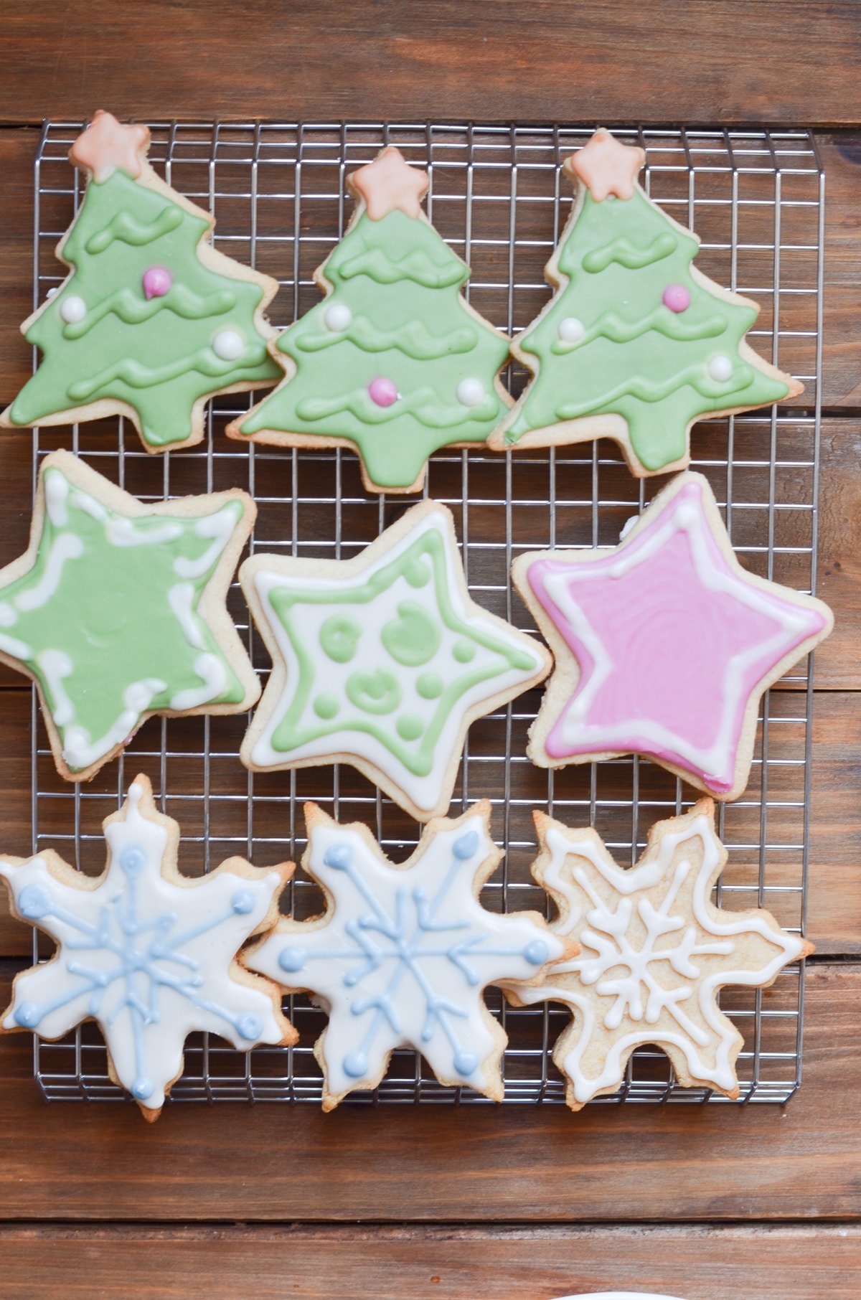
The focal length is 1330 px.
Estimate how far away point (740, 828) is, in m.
0.399
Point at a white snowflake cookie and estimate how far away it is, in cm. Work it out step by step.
Position in the image: (406, 954)
Endpoints: (364, 827), (443, 1082)
Span in the image = √((443 − 364)² + (1082 − 827)²) = 267 px
Real span ≈ 7.5 cm
Distance from the camera = focal length × real span / span in the image = 1330 × 7.5 / 267 = 37.4 cm
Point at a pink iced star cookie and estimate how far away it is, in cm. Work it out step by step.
Position in the image: (664, 645)
Endpoints: (601, 757), (723, 528)
Span in the image = √((723 − 601)² + (757 − 528)²) = 259 px
Real span ≈ 7.4 cm
Distance from the camera = focal length × real span / span in the image = 1330 × 7.4 / 259 = 38.0 cm
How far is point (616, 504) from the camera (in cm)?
39.0
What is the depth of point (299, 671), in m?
0.375
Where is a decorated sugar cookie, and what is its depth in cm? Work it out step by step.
Position in the image: (631, 329)
Endpoints: (603, 129), (652, 472)
Span in the image = √((652 − 603)² + (472 − 129)²) = 346 px
Real span ≈ 9.8 cm
Distance from the camera = focal length × real span / span in the image = 1330 × 9.8 / 346 = 37.7 cm
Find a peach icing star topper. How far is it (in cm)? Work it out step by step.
Position in the image: (110, 147)
Endpoints: (69, 152), (148, 142)
Span in the image = √((148 − 69)² + (152 − 142)²) = 80 px
Real span ≈ 2.3 cm
Distance from the camera = focal length × real span / span in the image = 1330 × 2.3 / 80 = 38.2 cm
